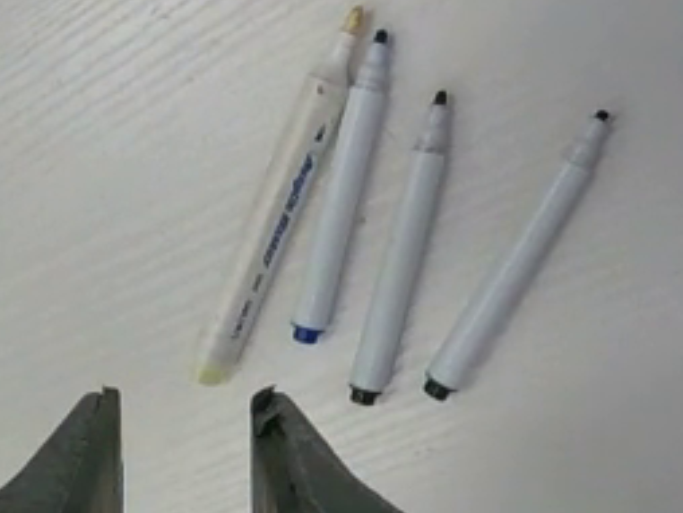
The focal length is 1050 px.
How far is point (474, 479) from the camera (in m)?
0.287
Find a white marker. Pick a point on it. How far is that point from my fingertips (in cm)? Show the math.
Where the fingertips would meet: at (185, 406), depth ≈ 14.9 cm
White marker: at (488, 310), depth ≈ 27.6 cm
Ahead = object depth − fingertip depth = 27.6 − 14.9 = 12.7 cm
Right of the fingertips ≈ 7.8 cm
Down from the fingertips ≈ -1.1 cm
Distance = √(ahead² + right² + down²) = √(12.7² + 7.8² + (-1.1)²) = 14.9 cm
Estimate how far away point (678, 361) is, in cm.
26.5
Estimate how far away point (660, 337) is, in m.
0.265
